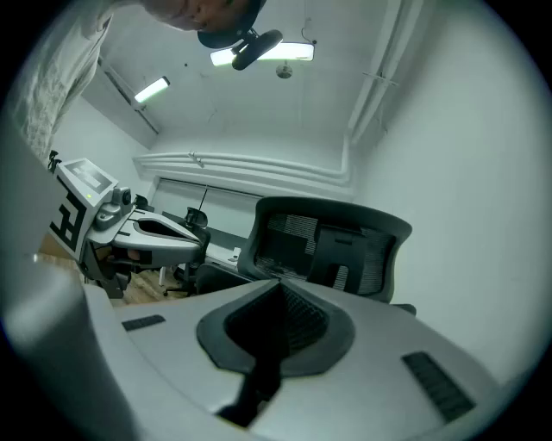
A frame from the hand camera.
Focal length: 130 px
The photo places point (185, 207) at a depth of 2.4 m.
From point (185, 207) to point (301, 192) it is 2.4 m.
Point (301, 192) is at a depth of 2.1 m.
